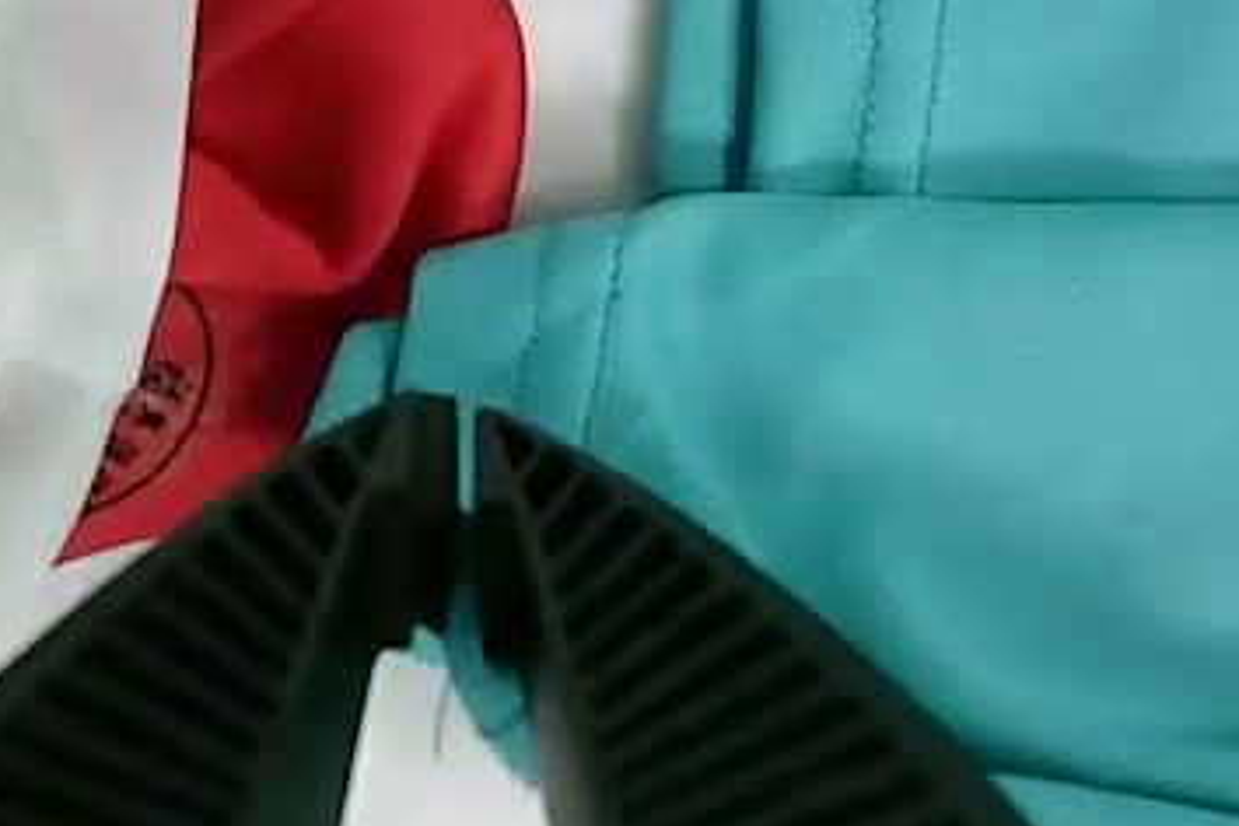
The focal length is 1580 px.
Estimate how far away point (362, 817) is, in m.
0.191
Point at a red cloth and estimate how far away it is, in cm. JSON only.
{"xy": [348, 131], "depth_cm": 15.2}
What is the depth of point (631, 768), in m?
0.089
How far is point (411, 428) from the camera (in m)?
0.126
